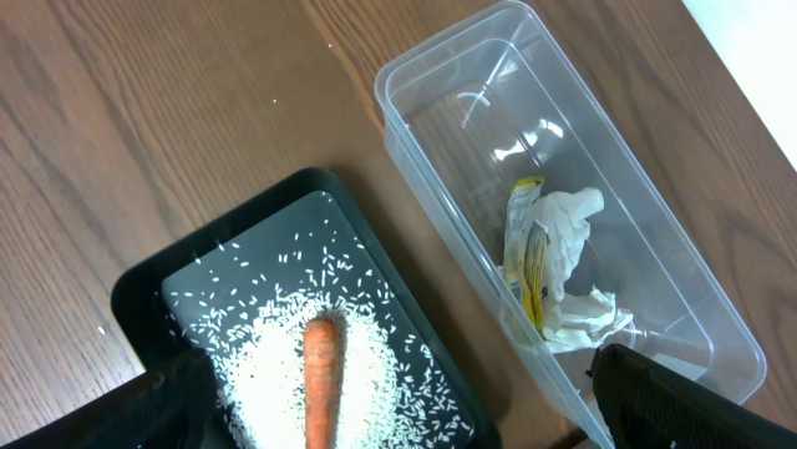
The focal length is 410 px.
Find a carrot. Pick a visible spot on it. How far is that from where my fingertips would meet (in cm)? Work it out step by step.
Where the fingertips would meet: at (396, 368), depth ≈ 9.5 cm
Carrot: at (321, 348), depth ≈ 31.1 cm
Ahead = object depth - fingertip depth = 31.1 - 9.5 = 21.6 cm
Right of the fingertips ≈ -6.0 cm
Down from the fingertips ≈ 6.1 cm
Straight-line distance = √(ahead² + right² + down²) = √(21.6² + (-6.0)² + 6.1²) = 23.2 cm
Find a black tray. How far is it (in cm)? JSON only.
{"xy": [142, 306], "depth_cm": 31.4}
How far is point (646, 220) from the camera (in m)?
0.30
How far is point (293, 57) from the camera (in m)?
0.36
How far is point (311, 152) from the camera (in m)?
0.35
